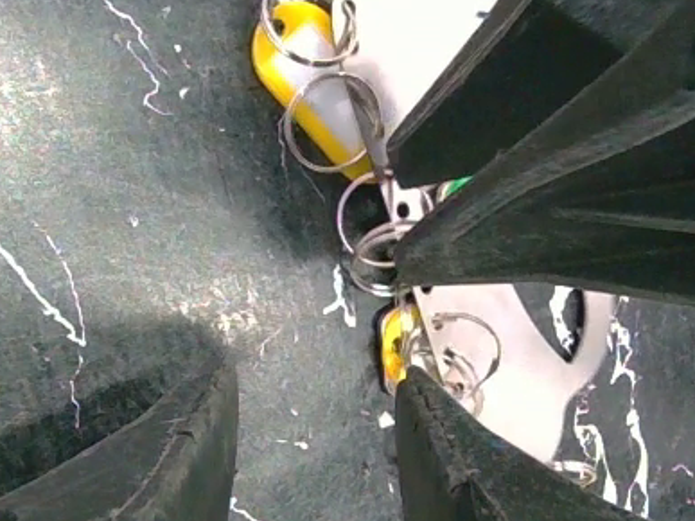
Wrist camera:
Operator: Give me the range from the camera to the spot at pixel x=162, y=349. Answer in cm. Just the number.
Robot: 16.3
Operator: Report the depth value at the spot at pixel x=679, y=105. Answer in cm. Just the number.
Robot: 10.4
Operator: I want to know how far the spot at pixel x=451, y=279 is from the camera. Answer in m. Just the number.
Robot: 0.159
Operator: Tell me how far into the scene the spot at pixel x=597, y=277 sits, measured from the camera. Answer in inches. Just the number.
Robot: 6.0
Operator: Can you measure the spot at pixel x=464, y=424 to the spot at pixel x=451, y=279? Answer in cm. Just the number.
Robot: 5.5
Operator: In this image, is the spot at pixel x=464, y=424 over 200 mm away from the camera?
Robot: no
